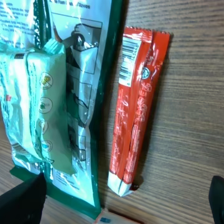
Ignoring left-right and up-down, how far ahead of the fingers along the approach axis is the barcode near <129, 59>? Roughly is fine. Write numbers in words.
Seventy-two millimetres
In the wrist camera image, what side-to-side and up-down translation aligns the tool tip with the barcode near <129, 59>? Roughly is fine. Write numbers in words.
Right: one millimetre, up: forty-six millimetres
